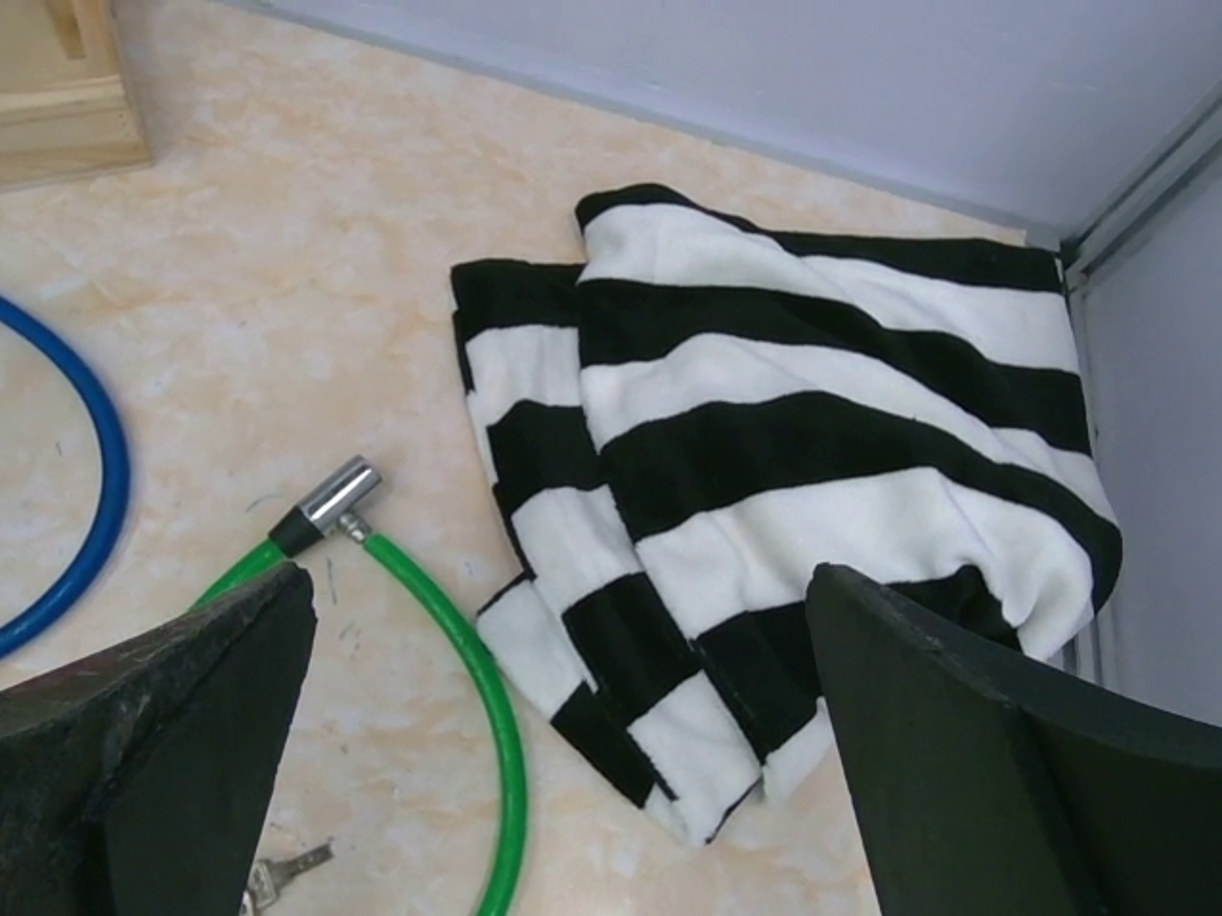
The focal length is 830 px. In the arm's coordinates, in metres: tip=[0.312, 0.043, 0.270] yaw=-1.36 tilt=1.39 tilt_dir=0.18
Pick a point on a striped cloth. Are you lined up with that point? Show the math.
Striped cloth: at (771, 402)
Going straight down, the gripper lands at: (487, 791)
Gap right in the picture ≈ 0.127 m
Gap up in the picture ≈ 0.174 m
Picture right, in the arm's axes = (cos(yaw), sin(yaw)) = (cos(-1.36), sin(-1.36)) = (0.209, -0.978)
Picture up, in the arm's axes = (-sin(yaw), cos(yaw)) = (0.978, 0.209)
Move = gap right * picture right + gap up * picture up = 0.127 * (0.209, -0.978) + 0.174 * (0.978, 0.209) = (0.197, -0.088) m
New position = tip + move = (0.312, 0.043) + (0.197, -0.088) = (0.509, -0.045) m
Length of the move = sqrt(0.197^2 + (-0.088)^2) = 0.216 m
Lined up (within 0.02 m)? 0.216 >= 0.02, so no
